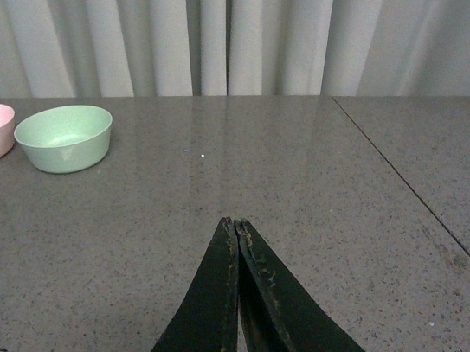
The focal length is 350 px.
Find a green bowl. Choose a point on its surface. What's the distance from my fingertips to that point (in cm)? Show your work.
Where the fingertips would meet: at (220, 225), depth ~ 10.0 cm
Green bowl: at (73, 131), depth ~ 48.8 cm
Ahead = object depth - fingertip depth = 48.8 - 10.0 = 38.8 cm
Right of the fingertips ~ -17.8 cm
Down from the fingertips ~ -4.6 cm
Straight-line distance = sqrt(ahead**2 + right**2 + down**2) = sqrt(38.8**2 + (-17.8)**2 + (-4.6)**2) = 42.9 cm
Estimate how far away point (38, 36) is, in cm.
56.7
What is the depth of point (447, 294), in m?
0.264
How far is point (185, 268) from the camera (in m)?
0.288
